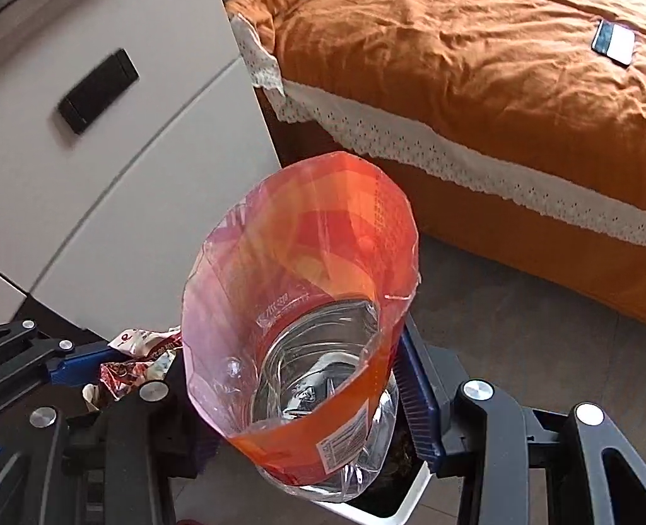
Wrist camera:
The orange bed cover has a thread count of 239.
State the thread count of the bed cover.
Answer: 239
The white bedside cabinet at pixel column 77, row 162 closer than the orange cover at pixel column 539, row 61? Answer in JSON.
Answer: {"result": true}
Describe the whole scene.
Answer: A robotic gripper holds colourful plastic packaging above a container on a grey tiled floor. Pale drawers with a dark handle stand on the left, and a bed with an orange cover and white lace trim is on the right. A phone-like object lies on the bed.
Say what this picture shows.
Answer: A black gripper holds a crinkled, see-through orange and pink plastic package over a white-rimmed container.
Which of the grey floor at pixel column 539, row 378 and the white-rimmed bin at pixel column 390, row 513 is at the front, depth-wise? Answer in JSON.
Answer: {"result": "white-rimmed bin"}
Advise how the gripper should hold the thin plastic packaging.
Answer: Gently, without squeezing too hard.
